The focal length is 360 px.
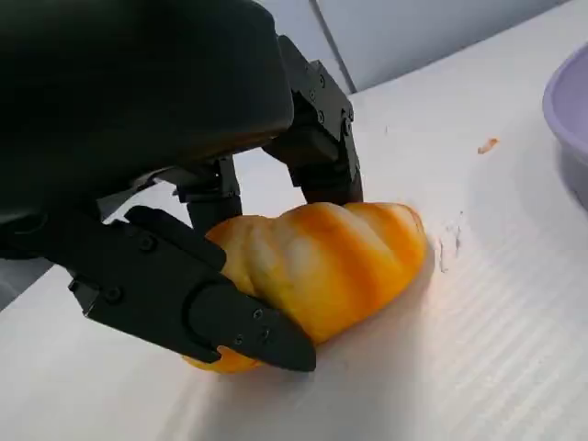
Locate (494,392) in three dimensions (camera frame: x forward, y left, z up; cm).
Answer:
(9.2, -5.0, -4.4)

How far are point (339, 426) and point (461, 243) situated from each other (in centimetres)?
8.0

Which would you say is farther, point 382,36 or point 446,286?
point 382,36

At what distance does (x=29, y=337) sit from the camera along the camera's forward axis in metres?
0.312

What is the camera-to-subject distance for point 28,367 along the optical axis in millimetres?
260

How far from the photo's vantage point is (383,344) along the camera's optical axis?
0.121m

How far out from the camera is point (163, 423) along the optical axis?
0.144 meters

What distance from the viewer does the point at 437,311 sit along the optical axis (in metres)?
0.120

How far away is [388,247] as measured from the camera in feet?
0.409

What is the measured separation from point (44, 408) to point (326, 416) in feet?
0.609

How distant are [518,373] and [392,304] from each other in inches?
1.82

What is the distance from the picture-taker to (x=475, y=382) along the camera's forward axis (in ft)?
0.316

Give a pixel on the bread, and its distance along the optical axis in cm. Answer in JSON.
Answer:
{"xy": [331, 263], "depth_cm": 11.4}

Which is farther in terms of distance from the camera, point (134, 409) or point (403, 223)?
point (134, 409)

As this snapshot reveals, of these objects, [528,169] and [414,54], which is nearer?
[528,169]

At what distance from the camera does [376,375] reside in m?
0.113

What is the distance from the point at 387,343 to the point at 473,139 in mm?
132

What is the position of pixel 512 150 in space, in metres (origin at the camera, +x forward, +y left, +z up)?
(0.170, -0.101, 0.034)
